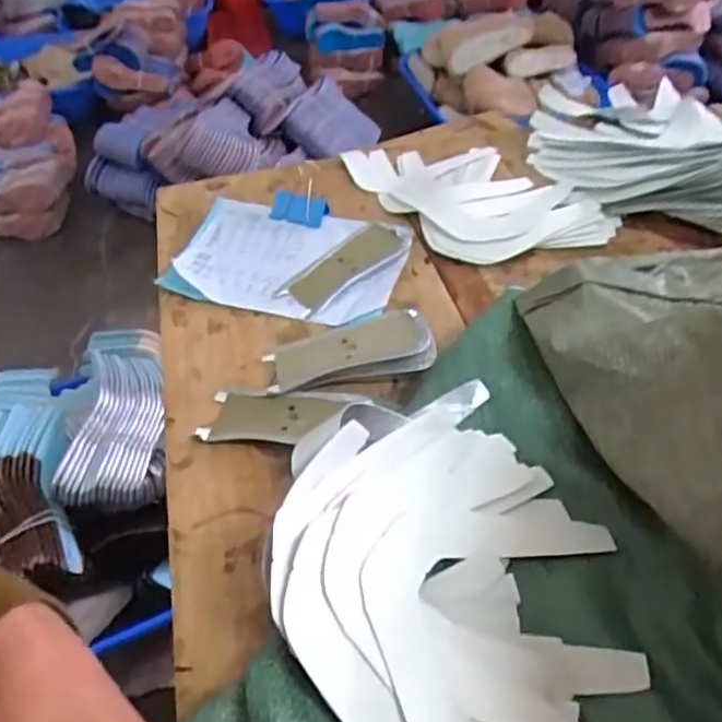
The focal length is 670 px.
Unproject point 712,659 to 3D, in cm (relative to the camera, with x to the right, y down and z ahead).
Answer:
(16.2, 13.8, 31.7)

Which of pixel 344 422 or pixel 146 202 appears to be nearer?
pixel 344 422

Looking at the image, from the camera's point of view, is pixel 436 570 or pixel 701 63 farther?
pixel 701 63

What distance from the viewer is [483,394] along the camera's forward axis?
0.438 metres

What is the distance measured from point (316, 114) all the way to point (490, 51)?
1.726 feet

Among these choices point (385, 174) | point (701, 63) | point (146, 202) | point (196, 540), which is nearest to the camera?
point (196, 540)

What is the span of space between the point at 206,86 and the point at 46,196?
817 mm

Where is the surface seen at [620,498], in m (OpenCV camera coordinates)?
(0.147, 0.078, 0.386)

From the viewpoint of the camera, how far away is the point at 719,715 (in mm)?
306

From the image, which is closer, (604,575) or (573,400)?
(604,575)

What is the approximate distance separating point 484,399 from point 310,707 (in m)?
0.212

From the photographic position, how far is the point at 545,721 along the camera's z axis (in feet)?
1.027

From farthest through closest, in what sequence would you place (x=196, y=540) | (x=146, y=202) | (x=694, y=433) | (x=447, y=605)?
(x=146, y=202) > (x=196, y=540) > (x=447, y=605) > (x=694, y=433)

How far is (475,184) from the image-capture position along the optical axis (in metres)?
0.639

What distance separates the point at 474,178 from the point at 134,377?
0.602m

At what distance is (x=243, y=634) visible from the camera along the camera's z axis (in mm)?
358

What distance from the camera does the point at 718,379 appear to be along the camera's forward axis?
1.044 feet

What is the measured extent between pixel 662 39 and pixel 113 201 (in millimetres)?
1670

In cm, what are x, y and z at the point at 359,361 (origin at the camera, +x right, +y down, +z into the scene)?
(-0.1, 0.0, 46.5)

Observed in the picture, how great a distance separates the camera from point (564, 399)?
17.13 inches

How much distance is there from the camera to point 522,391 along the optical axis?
43.8 cm

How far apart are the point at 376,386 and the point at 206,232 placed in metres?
0.248

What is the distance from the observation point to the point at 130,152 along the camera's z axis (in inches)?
68.46
